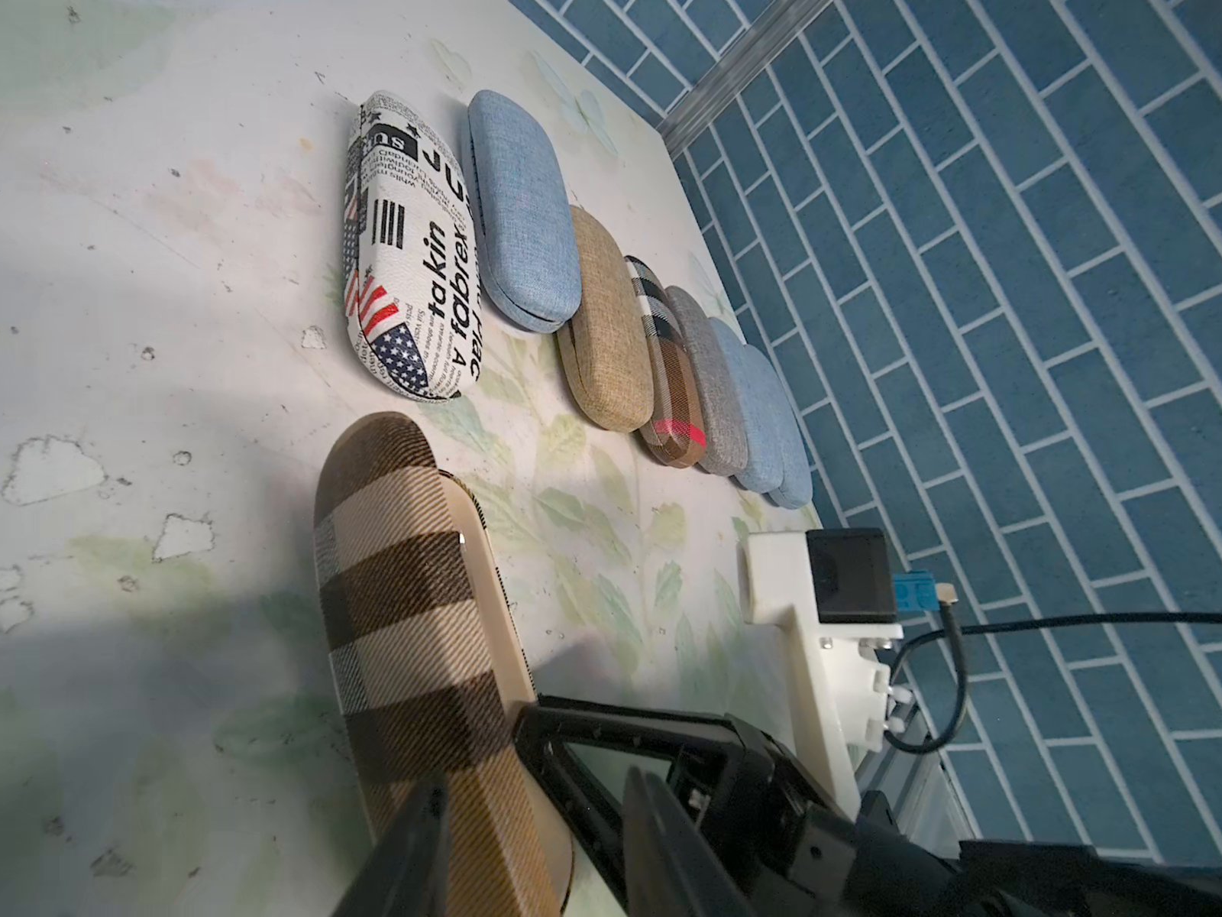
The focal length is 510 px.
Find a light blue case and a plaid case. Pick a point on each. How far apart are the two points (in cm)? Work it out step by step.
Light blue case: at (509, 160), depth: about 29.7 cm
Plaid case: at (672, 434), depth: about 33.7 cm
Gap across the image: about 17.9 cm
Depth gap = 33.7 - 29.7 = 4.0 cm
Straight-line distance = sqrt(gap across the image^2 + depth gap^2) = sqrt(17.9^2 + 4.0^2) = 18.3 cm
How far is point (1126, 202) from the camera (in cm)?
44.9
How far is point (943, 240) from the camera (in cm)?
53.6
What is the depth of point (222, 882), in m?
0.136
